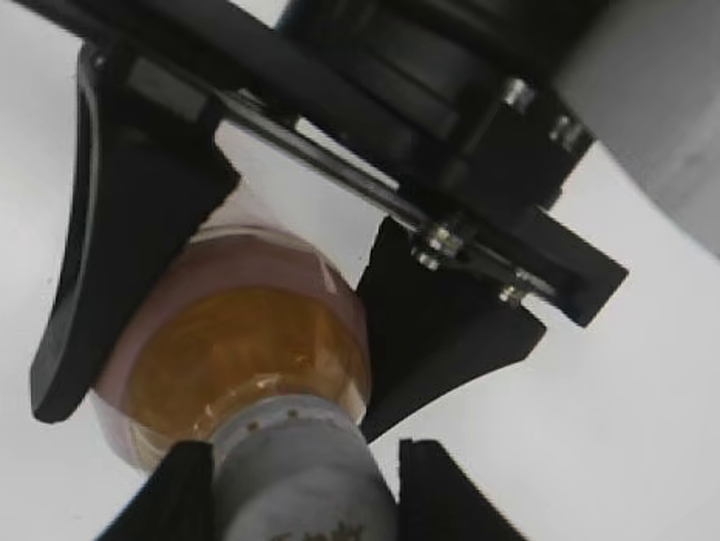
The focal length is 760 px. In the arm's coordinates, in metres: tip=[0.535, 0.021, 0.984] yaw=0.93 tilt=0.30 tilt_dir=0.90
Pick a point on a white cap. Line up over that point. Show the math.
White cap: at (305, 524)
Spot straight below the gripper: (308, 501)
Offset right in the picture ≈ -0.003 m
Offset up in the picture ≈ 0.000 m
Picture right, in the arm's axes = (cos(yaw), sin(yaw)) = (cos(0.93), sin(0.93)) = (0.598, 0.802)
Picture up, in the arm's axes = (-sin(yaw), cos(yaw)) = (-0.802, 0.598)
Move = offset right × picture right + offset up × picture up = -0.003 × (0.598, 0.802) + 0.000 × (-0.802, 0.598) = (-0.002, -0.002) m
Goal = tip + move = (0.535, 0.021) + (-0.002, -0.002) = (0.533, 0.019) m
Distance to move = √((-0.002)² + (-0.002)²) = 0.003 m
Already lined up (within 0.02 m)? 0.003 < 0.02, so yes
